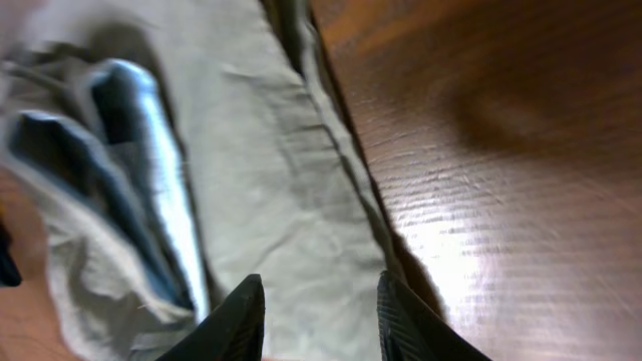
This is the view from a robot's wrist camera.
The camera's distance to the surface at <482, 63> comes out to 10.9 centimetres.
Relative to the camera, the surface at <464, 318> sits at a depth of 14.3 centimetres.
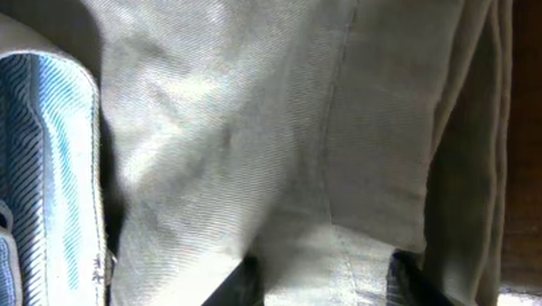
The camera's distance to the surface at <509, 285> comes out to 8.2 centimetres.
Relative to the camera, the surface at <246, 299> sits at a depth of 7.8 centimetres.
